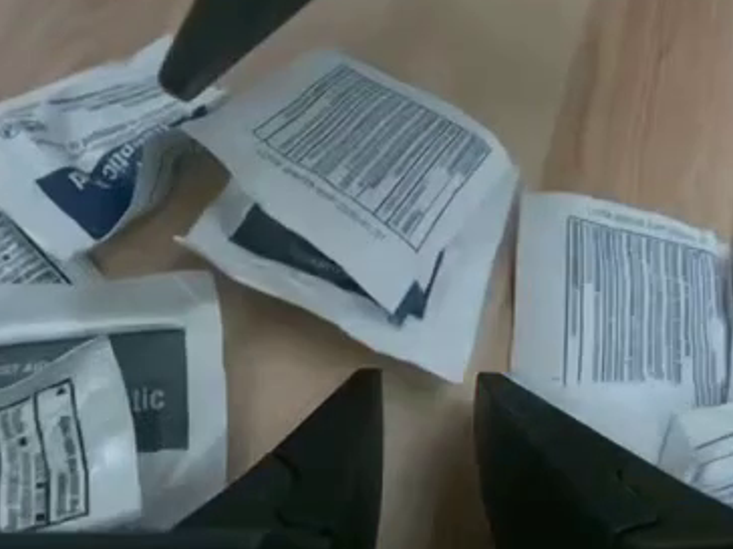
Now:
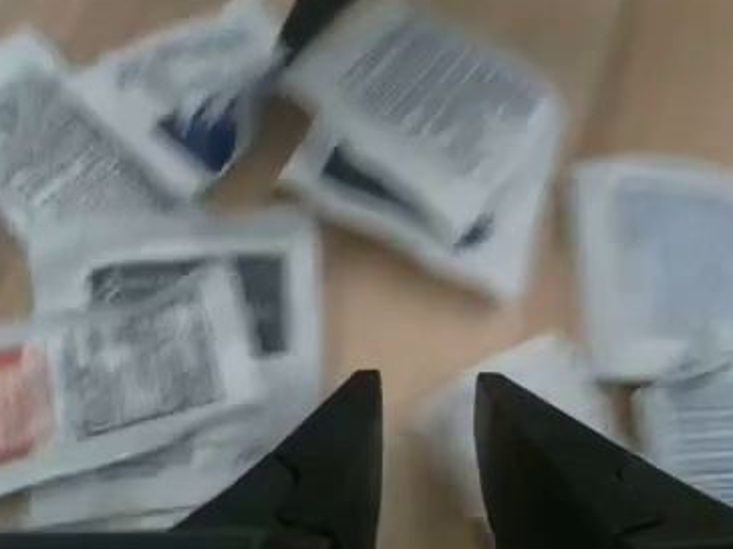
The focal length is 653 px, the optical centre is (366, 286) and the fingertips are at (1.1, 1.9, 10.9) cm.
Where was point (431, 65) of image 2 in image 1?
[364, 115]
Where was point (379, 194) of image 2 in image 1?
[300, 259]
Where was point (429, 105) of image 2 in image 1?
[361, 157]
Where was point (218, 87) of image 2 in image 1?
[120, 141]
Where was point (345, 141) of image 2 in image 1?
[262, 198]
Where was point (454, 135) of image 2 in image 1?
[388, 191]
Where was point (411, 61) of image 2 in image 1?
[341, 110]
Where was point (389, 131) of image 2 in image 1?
[313, 185]
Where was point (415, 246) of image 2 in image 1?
[342, 319]
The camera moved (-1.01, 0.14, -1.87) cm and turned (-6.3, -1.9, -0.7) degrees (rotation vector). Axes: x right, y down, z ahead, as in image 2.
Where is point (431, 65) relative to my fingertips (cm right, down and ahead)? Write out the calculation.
Match in image 1: (364, 115)
Lens distortion: small
Corrected for the turn = (364, 115) rotated by (6.3, 1.9, 0.7) degrees = (389, 36)
Parallax in x = 389 - 431 = -42 px
Pixels from centre = 389 - 366 = 23 px
Depth = (focal length × move right - pixels from centre × move ahead) / parallax = (653 × (-1.01) - 23 × (-1.87)) / (-42) = (-659.53 - (-43.01)) / (-42) = -616.52 / (-42) = 14.7 cm
Right of the camera = (x - centre x) × depth / focal length = (431 - 366) × 14.7 / 653 = 1.5 cm
Down from the camera = (y - centre y) × depth / focal length = (65 - 286) × 14.7 / 653 = -5.0 cm
From the fingertips = (right, down, depth) - fingertips = (1.5, -5.0, 14.7) - (1.1, 1.9, 10.9) = (0.4, -6.9, 3.8) cm
If I closed now, would that point be between the fingertips? no
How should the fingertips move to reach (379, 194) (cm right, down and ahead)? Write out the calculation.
Match in image 1: (300, 259)
Lens distortion: small
Corrected for the turn = (300, 259) rotated by (6.3, 1.9, 0.7) degrees = (322, 186)
Parallax in x = 322 - 379 = -57 px
Pixels from centre = 322 - 366 = -44 px
Depth = (focal length × move right - pixels from centre × move ahead) / parallax = (653 × (-1.01) - (-44) × (-1.87)) / (-57) = (-659.53 - 82.28) / (-57) = -741.81 / (-57) = 13.0 cm
Right of the camera = (x - centre x) × depth / focal length = (379 - 366) × 13.0 / 653 = 0.3 cm
Down from the camera = (y - centre y) × depth / focal length = (194 - 286) × 13.0 / 653 = -1.8 cm
From the fingertips = (right, down, depth) - fingertips = (0.3, -1.8, 13.0) - (1.1, 1.9, 10.9) = (-0.8, -3.7, 2.1) cm
If I closed now, would that point be between the fingertips? no
